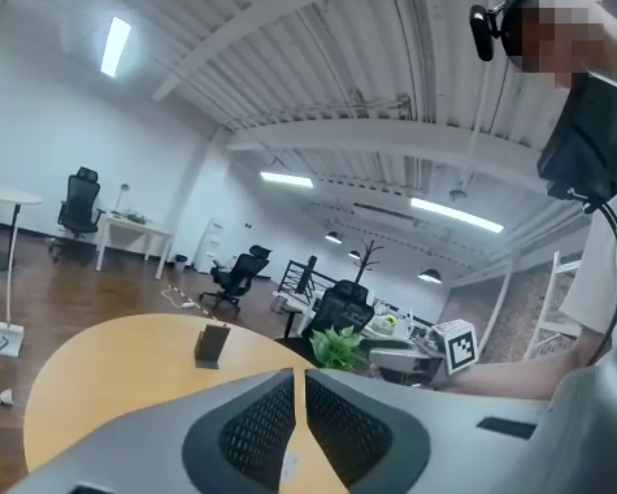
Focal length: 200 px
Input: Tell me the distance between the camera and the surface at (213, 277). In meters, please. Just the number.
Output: 2.72
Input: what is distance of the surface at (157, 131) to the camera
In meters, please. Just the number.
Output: 2.65
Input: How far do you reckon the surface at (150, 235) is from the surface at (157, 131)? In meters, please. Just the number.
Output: 1.90
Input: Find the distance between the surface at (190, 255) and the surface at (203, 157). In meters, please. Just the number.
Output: 2.05
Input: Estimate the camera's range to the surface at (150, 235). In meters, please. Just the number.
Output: 3.10
